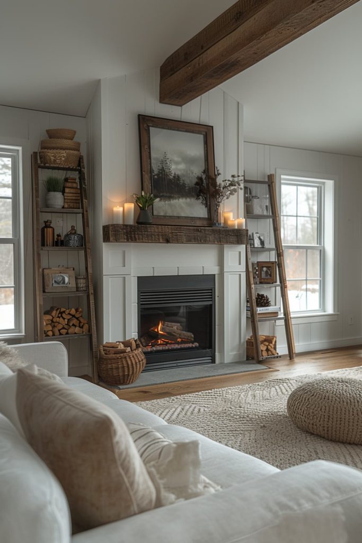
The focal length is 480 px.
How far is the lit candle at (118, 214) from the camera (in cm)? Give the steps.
Opposite edges: (118, 205), (118, 224)
Physical span ≈ 16.8 cm
Span in the image = 224 − 205 = 19 px
Depth = focal length × physical span ÷ span in the image = 480 × 16.8 ÷ 19 = 424.4 cm
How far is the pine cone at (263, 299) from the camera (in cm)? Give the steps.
Opposite edges: (255, 301), (270, 301)
Physical span ≈ 17.4 cm
Span in the image = 270 − 255 = 15 px
Depth = focal length × physical span ÷ span in the image = 480 × 17.4 ÷ 15 = 556.8 cm
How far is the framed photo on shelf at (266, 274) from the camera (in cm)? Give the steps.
Opposite edges: (266, 261), (266, 284)
Physical span ≈ 27.1 cm
Span in the image = 284 − 261 = 23 px
Depth = focal length × physical span ÷ span in the image = 480 × 27.1 ÷ 23 = 565.6 cm
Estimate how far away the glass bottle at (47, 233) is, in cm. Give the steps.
Opposite edges: (47, 219), (47, 247)
Physical span ≈ 25.7 cm
Span in the image = 247 − 219 = 28 px
Depth = focal length × physical span ÷ span in the image = 480 × 25.7 ÷ 28 = 440.6 cm
